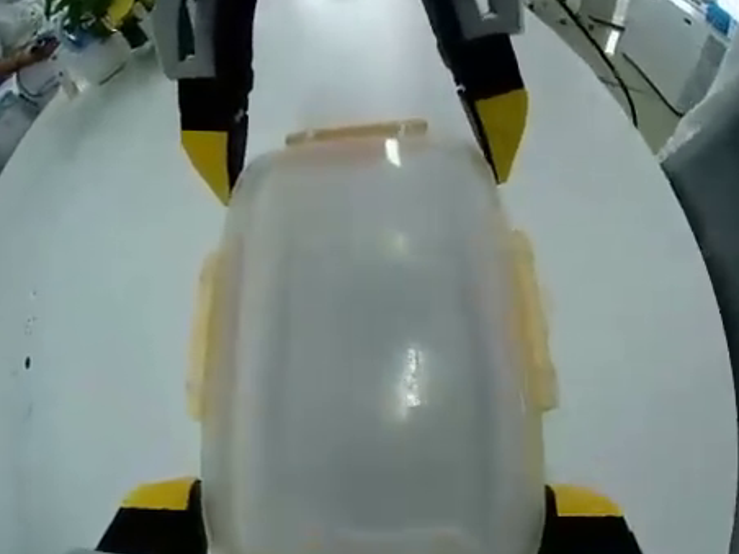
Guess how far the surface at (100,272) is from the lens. 23.0 cm or so.
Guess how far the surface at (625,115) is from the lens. 25.6 cm or so.
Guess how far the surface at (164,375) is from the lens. 18.3 cm or so.
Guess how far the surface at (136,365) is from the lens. 18.8 cm or so.
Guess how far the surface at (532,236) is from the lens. 19.8 cm or so.
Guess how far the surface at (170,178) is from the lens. 26.2 cm or so.
